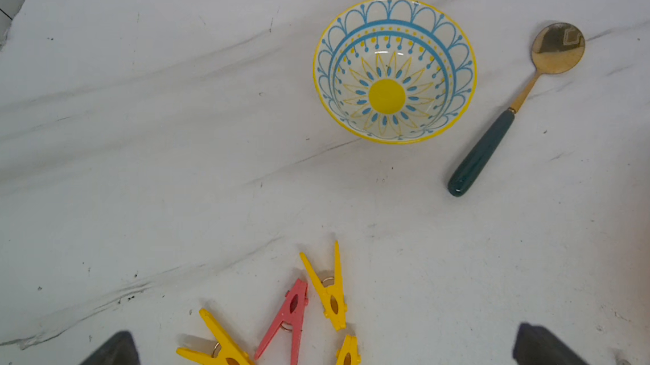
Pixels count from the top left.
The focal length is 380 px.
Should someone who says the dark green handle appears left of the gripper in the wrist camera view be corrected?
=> Yes
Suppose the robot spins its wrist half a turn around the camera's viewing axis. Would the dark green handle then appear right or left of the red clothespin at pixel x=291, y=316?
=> Left
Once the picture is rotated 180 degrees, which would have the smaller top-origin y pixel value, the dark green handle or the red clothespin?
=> The red clothespin
